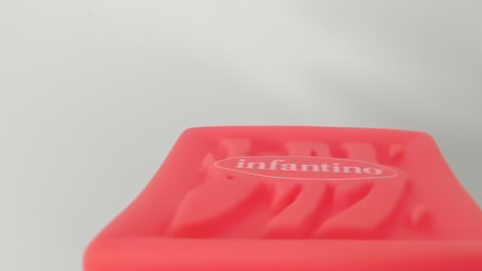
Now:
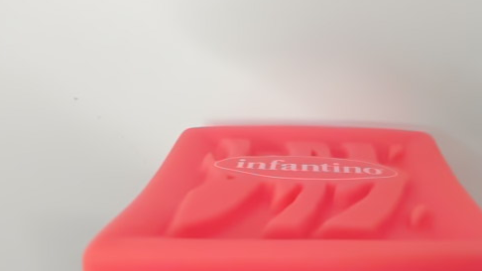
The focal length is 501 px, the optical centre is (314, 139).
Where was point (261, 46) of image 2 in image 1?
[305, 50]
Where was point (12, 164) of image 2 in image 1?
[177, 112]
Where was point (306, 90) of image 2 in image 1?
[328, 73]
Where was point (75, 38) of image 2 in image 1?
[213, 47]
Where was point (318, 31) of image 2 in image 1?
[334, 42]
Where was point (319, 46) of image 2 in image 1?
[335, 50]
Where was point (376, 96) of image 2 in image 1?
[363, 75]
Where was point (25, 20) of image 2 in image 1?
[189, 38]
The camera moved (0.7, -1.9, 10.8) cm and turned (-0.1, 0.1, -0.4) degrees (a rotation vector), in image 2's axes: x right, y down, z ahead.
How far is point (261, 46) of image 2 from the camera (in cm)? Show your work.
Same point in image 1: (305, 50)
Lens distortion: small
Without the rotation = (305, 50) rotated by (0.1, -0.1, 0.4) degrees = (305, 49)
Parallax in x = 305 - 261 = 44 px
Pixels from centre = 305 - 314 = -9 px
Depth = (focal length · move right - pixels from centre · move ahead) / parallax = (501 · 0.7 - (-9) · 10.8) / 44 = (350.7 - (-97.2)) / 44 = 447.9 / 44 = 10.2 cm
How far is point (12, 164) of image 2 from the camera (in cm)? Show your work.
Same point in image 1: (177, 112)
Lens distortion: small
Without the rotation = (177, 112) rotated by (0.1, -0.1, 0.4) degrees = (176, 110)
Parallax in x = 176 - 12 = 164 px
Pixels from centre = 176 - 314 = -138 px
Depth = (focal length · move right - pixels from centre · move ahead) / parallax = (501 · 0.7 - (-138) · 10.8) / 164 = (350.7 - (-1490.4)) / 164 = 1841.1 / 164 = 11.2 cm
